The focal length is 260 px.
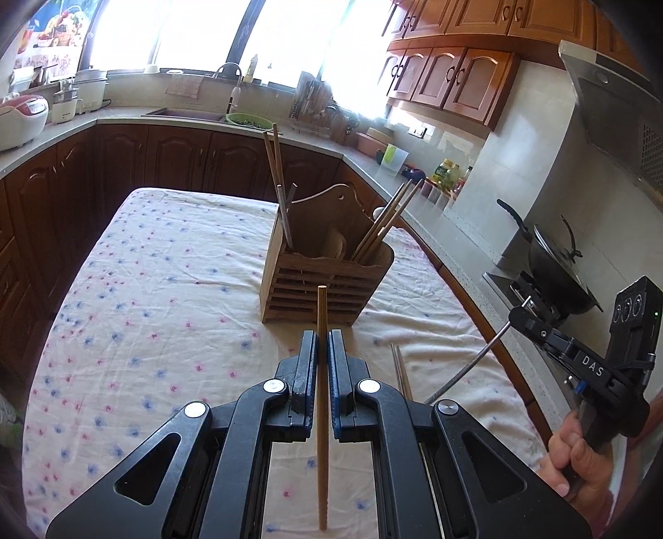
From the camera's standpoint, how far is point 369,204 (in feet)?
3.452

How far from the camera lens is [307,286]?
0.313 meters

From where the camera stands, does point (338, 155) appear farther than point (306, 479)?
Yes

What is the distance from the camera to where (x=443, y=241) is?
2.353 ft

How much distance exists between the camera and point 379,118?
1764 mm

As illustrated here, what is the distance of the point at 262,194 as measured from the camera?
1.370m

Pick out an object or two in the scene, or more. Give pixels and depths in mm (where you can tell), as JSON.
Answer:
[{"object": "stove", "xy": [509, 290], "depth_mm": 608}, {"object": "wooden utensil holder", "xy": [293, 272], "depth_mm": 294}, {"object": "white flowered cloth", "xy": [158, 299], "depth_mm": 295}, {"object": "wooden chopstick", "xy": [321, 398]}]

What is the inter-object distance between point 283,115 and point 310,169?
591 mm

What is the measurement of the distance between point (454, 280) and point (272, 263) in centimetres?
52.2

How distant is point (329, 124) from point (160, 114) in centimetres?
110.7

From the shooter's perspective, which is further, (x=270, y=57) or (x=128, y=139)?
(x=270, y=57)

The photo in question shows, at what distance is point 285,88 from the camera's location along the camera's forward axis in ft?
4.859

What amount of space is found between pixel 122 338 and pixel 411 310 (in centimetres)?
47.9

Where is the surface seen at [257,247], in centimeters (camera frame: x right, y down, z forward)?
(-11.3, -4.5, 46.2)

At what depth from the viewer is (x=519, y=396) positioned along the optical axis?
0.367 m

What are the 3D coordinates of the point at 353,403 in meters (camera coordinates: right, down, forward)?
(0.011, 0.040, 0.071)

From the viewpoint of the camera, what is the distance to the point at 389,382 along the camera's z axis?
32.5 centimetres

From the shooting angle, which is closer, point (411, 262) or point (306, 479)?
point (306, 479)
